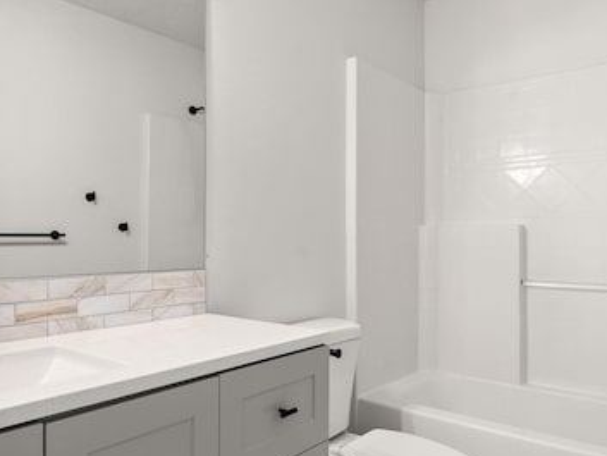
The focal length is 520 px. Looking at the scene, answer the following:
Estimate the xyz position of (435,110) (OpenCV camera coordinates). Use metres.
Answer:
(0.72, -0.64, 2.97)

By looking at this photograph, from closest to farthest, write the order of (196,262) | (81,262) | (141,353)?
1. (141,353)
2. (81,262)
3. (196,262)

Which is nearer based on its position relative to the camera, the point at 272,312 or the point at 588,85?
the point at 272,312

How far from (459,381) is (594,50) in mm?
1699

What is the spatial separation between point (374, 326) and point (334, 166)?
30.6 inches

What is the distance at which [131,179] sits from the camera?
152 centimetres

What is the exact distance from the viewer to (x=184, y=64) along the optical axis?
1664 millimetres

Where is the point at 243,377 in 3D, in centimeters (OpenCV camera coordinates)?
(-13, 32, 110)

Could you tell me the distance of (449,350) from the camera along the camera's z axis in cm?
281

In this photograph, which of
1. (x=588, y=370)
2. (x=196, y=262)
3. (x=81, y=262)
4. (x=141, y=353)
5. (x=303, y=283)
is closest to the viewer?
(x=141, y=353)

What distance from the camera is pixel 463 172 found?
2892 mm

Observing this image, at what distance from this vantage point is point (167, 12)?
163cm

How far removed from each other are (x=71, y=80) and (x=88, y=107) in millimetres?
80

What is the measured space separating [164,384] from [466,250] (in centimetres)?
218

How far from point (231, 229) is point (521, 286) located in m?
1.61

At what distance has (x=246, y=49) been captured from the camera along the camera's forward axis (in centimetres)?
187

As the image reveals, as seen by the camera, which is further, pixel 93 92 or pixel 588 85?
pixel 588 85

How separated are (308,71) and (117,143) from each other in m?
0.96

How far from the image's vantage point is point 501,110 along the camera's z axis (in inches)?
110

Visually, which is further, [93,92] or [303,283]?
[303,283]

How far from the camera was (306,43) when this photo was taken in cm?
216

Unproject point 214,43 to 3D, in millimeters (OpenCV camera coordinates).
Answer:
(-299, -604, 1754)

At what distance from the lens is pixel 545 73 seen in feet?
8.74
